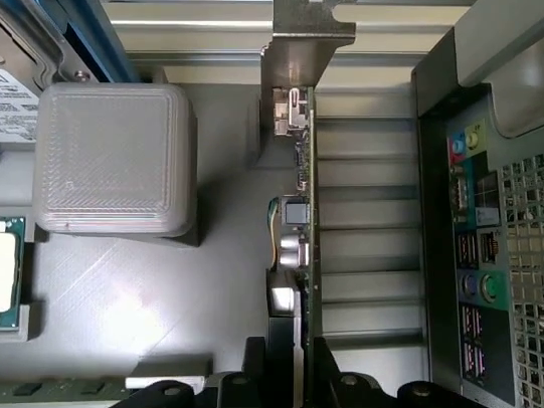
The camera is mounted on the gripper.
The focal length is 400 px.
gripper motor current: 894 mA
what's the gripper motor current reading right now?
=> the gripper motor current is 894 mA.
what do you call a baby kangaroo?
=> a joey
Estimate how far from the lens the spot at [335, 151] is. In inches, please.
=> 8.9
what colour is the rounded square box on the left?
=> the rounded square box is grey.
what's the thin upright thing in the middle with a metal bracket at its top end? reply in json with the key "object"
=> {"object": "computer expansion card"}
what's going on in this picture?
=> a black gripper reaches in from the bottom toward a circuit card seen edge-on, with computer hardware and a ridged metal surface around it.
